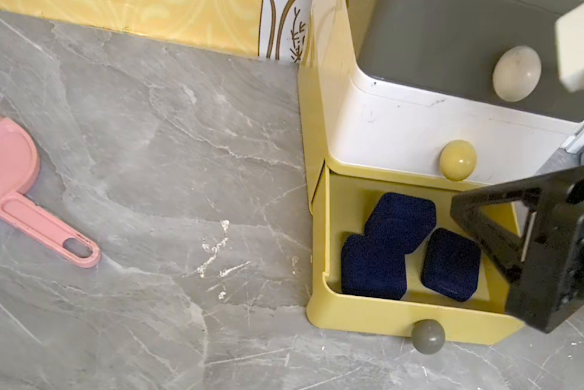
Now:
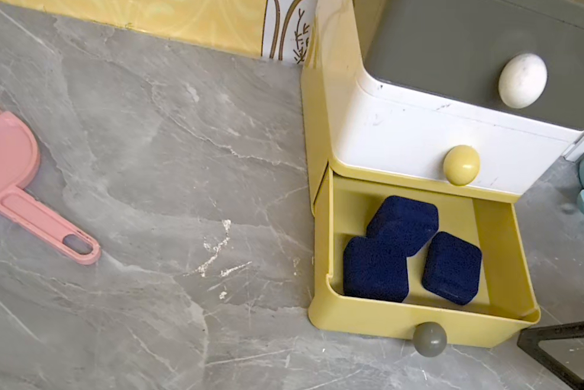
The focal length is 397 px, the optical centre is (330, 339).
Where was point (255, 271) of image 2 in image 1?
[254, 271]
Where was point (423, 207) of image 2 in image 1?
[421, 203]
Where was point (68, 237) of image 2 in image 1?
[68, 240]
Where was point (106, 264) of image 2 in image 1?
[106, 266]
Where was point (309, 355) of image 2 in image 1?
[309, 353]
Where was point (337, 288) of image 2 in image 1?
[334, 286]
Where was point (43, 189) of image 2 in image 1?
[43, 194]
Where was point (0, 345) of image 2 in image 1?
[3, 348]
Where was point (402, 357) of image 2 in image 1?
[401, 354]
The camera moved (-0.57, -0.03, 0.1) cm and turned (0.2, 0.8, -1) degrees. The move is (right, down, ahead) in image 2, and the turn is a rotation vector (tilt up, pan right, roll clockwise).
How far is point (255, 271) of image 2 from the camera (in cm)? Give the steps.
In image 1: (254, 271)
Lens distortion: small
With the camera's turn undone = (254, 271) rotated by (-0.2, -0.8, 1) degrees = (249, 271)
Shift in x = 249 - 255 = -6 px, too small to triangulate
Estimated depth: about 35.8 cm
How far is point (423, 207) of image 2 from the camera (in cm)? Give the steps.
In image 1: (421, 203)
Lens distortion: small, but non-square pixels can throw off triangulation
Estimated depth: about 37.4 cm
